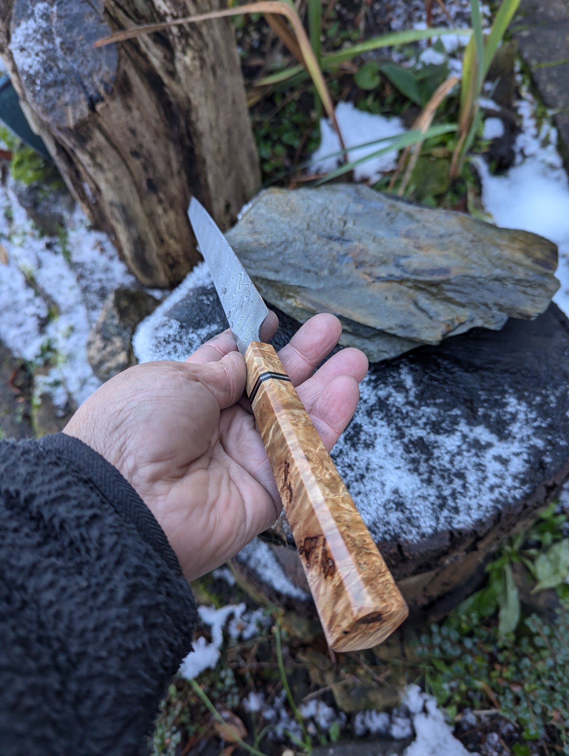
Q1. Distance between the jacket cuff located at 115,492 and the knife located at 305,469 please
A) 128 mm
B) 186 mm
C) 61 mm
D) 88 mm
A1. D

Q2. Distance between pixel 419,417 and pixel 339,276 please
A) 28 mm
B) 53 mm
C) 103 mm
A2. C

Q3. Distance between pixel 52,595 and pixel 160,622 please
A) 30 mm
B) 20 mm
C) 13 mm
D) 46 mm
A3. D

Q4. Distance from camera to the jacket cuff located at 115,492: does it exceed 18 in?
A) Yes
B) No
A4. B

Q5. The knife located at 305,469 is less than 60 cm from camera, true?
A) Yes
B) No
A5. A

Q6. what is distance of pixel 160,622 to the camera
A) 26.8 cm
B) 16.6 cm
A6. A

